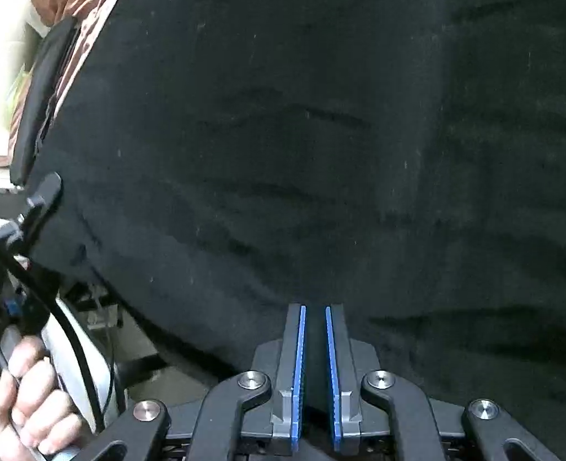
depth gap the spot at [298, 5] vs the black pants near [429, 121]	3.4cm.
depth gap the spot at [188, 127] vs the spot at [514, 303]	8.5cm.
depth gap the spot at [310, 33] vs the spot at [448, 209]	3.4cm.
